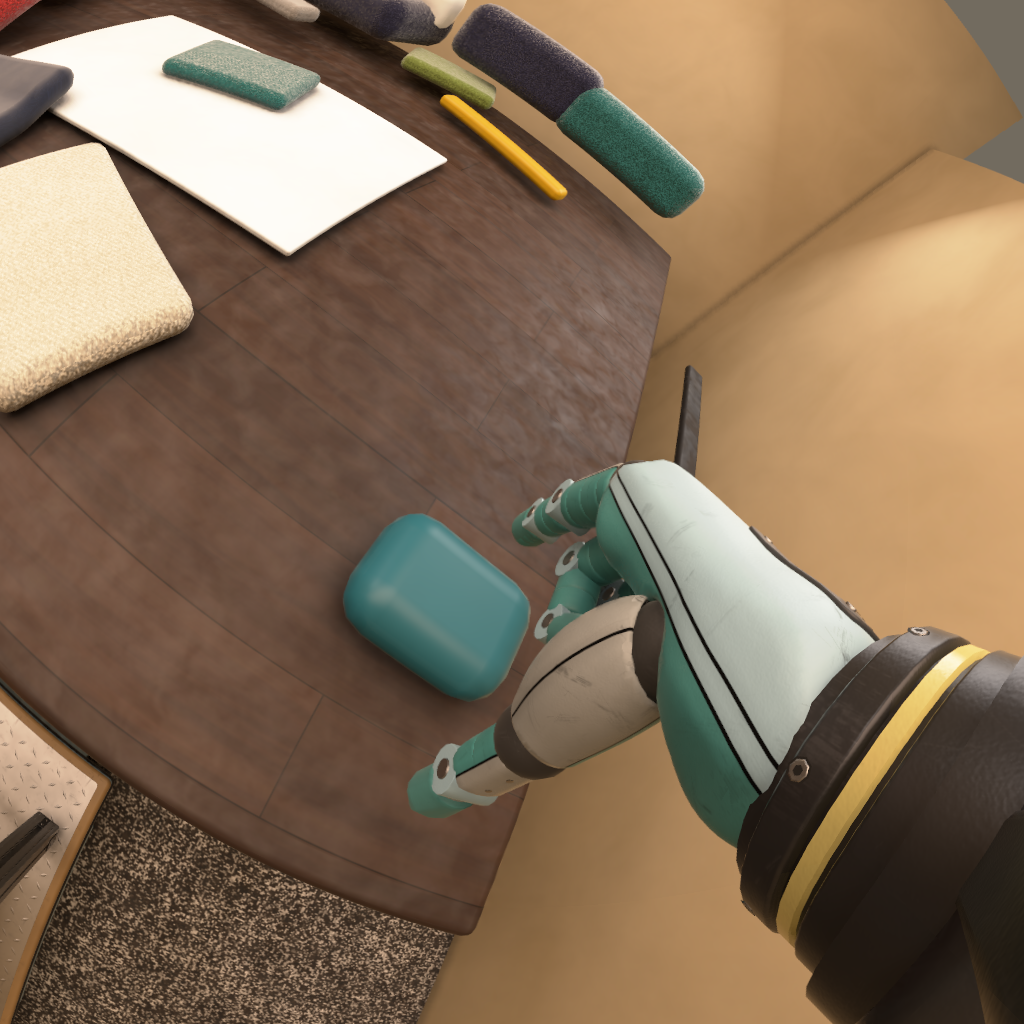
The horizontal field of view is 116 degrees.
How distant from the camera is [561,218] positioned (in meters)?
1.15

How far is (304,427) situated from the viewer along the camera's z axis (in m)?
0.51

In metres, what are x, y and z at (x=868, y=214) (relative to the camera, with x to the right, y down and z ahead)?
(1.418, -1.183, 1.403)

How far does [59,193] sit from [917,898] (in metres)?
0.81

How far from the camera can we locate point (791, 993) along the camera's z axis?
1.223ft

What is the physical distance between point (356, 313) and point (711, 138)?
1.94 metres

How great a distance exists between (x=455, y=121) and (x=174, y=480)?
1278 mm

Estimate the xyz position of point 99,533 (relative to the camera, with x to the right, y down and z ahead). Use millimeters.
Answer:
(-367, 19, 344)

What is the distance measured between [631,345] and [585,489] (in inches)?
38.49

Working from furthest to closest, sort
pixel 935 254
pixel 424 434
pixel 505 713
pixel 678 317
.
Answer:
pixel 678 317
pixel 935 254
pixel 424 434
pixel 505 713

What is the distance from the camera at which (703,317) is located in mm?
2235

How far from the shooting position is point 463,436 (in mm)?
644

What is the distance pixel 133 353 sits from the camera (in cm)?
41.6

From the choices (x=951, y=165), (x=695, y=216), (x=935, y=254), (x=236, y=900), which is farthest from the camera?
(x=695, y=216)

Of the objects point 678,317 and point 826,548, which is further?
point 678,317

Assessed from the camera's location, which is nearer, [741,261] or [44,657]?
[44,657]

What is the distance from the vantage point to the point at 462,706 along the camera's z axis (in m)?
0.49

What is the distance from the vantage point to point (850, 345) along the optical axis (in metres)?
1.15

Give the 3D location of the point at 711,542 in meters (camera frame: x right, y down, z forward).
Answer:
(0.040, 0.006, 0.097)

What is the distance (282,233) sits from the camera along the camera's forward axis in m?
0.57

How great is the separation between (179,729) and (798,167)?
2.52m

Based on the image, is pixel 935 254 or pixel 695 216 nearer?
pixel 935 254

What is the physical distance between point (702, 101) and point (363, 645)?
2.29 meters
